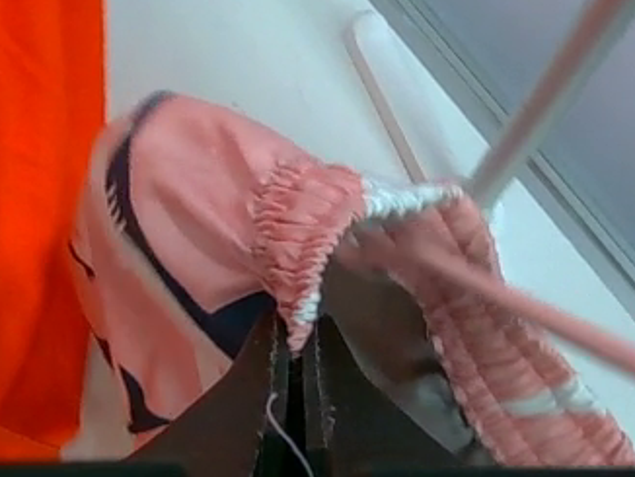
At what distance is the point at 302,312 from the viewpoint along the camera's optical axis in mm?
127

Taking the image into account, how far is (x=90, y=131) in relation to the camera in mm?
357

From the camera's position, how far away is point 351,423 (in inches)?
3.64

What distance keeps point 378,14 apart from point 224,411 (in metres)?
0.581

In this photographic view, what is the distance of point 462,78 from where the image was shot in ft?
2.120

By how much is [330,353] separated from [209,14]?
0.526m

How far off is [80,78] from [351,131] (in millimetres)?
269

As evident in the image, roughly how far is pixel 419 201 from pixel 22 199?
8.96 inches

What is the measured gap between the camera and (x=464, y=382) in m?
0.156

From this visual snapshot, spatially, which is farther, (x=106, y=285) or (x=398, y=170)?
(x=398, y=170)

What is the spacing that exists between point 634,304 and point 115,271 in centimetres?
48.6

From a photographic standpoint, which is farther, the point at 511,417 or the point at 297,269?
the point at 511,417

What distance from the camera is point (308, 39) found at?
2.002ft

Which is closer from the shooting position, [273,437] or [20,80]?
[273,437]

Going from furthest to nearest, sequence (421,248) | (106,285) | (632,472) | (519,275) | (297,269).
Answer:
(519,275) > (106,285) > (421,248) > (297,269) > (632,472)

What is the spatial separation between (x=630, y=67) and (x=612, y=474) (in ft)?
1.894

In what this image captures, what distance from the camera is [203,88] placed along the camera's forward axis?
1.852 feet

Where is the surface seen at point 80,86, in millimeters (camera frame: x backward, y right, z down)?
(-341, -107, -69)

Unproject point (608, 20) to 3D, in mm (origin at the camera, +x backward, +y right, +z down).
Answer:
(-344, 132, -99)

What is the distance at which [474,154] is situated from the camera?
583mm

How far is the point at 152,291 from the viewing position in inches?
6.20

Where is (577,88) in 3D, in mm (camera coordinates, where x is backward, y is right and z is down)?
(-387, 133, -77)

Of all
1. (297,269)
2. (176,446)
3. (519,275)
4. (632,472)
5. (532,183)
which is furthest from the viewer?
(532,183)
